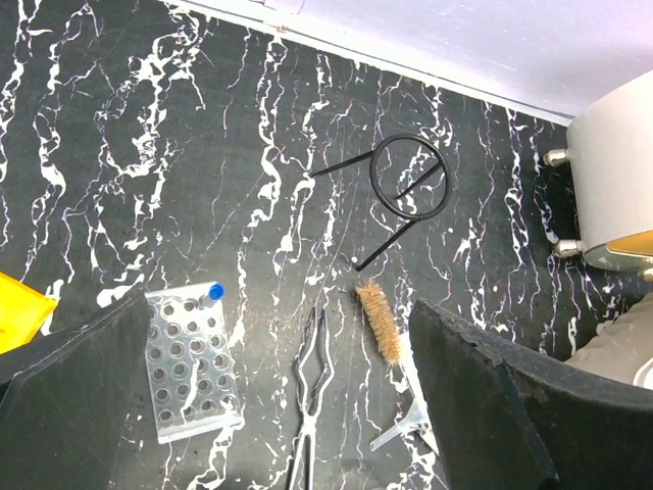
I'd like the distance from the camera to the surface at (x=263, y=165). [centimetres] approx. 48.9 centimetres
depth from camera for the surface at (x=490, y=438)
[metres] approx. 0.095 metres
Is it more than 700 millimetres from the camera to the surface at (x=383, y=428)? no
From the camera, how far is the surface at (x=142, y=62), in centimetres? approx. 46.4 centimetres
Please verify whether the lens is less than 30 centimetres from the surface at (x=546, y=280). no
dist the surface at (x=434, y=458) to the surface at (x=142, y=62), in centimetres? approx. 53.6 centimetres
